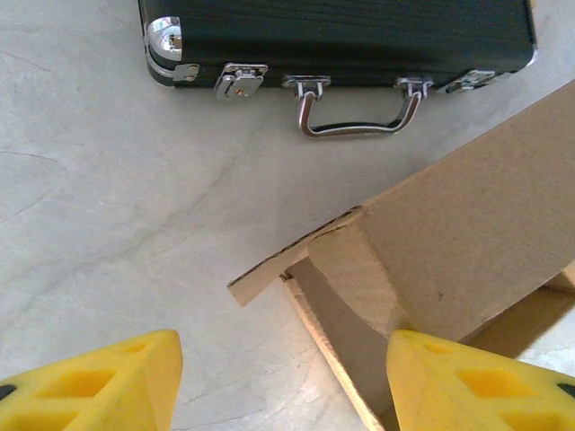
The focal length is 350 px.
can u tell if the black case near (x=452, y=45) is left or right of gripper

Right

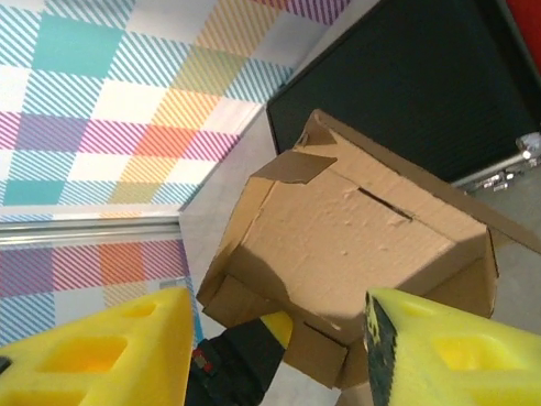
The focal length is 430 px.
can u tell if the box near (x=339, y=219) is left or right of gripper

Right

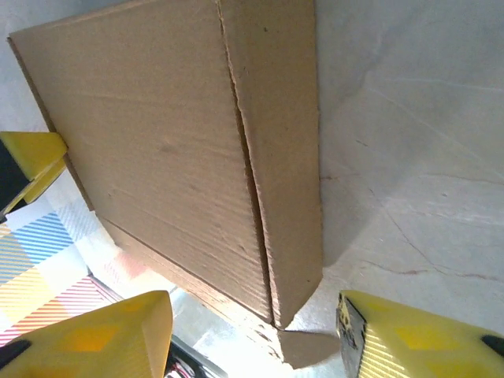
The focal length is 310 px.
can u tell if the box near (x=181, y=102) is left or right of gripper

Left

